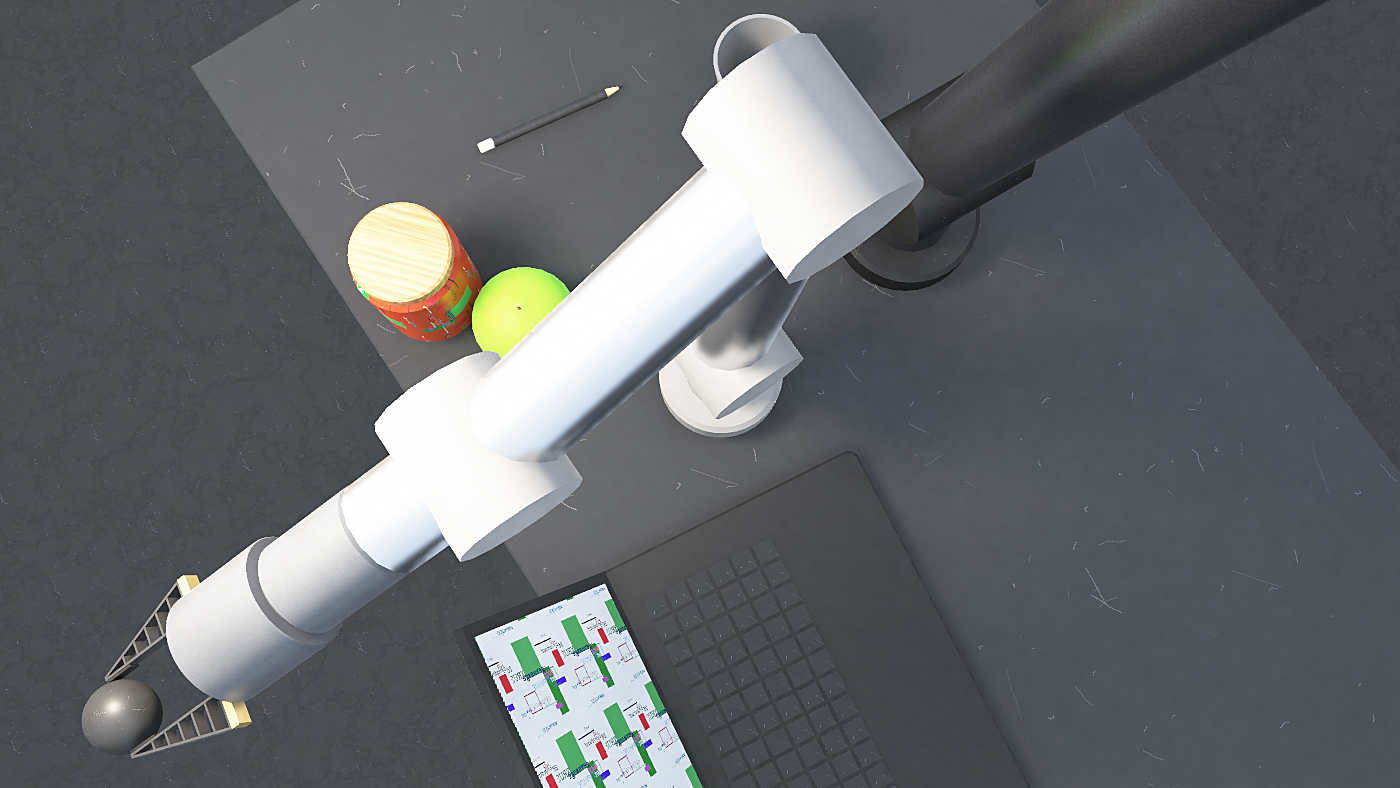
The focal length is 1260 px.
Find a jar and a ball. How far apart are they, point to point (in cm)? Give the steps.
Jar: at (414, 271), depth ≈ 89.7 cm
Ball: at (121, 716), depth ≈ 71.2 cm
Difference across the image ≈ 29.6 cm
Depth difference = 89.7 - 71.2 = 18.5 cm
Total distance = sqrt(difference across the image^2 + depth difference^2) = sqrt(29.6^2 + 18.5^2) = 34.9 cm
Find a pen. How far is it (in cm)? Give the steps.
Pixel: (546, 119)
Edges: (479, 148), (622, 86)
Size in pixels = sqrt((622 - 479)^2 + (148 - 86)^2) = 156 px
True size ≈ 13.0 cm
Distance = focal length * true size / size in pixels = 1260 * 13.0 / 156 = 105.0 cm
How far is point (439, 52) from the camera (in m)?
1.06
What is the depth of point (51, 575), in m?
1.87
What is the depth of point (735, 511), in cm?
99.1
